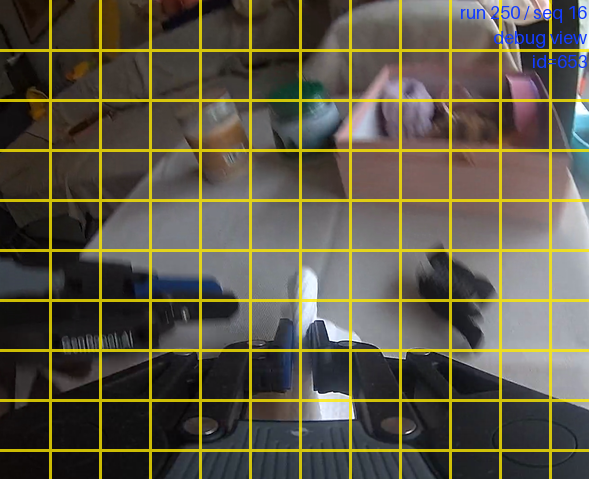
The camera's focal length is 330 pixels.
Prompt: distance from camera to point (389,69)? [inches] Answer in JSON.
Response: {"result_in": 14.9}

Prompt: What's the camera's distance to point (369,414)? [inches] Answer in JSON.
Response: {"result_in": 2.3}

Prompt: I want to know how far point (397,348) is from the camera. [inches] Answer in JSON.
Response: {"result_in": 8.2}

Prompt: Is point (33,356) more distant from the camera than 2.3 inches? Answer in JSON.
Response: {"result": true}

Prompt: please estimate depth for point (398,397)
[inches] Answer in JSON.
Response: {"result_in": 2.5}

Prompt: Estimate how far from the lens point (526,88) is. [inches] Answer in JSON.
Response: {"result_in": 10.6}

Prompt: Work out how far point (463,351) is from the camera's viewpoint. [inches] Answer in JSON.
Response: {"result_in": 7.5}

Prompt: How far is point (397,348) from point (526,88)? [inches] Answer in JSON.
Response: {"result_in": 11.9}

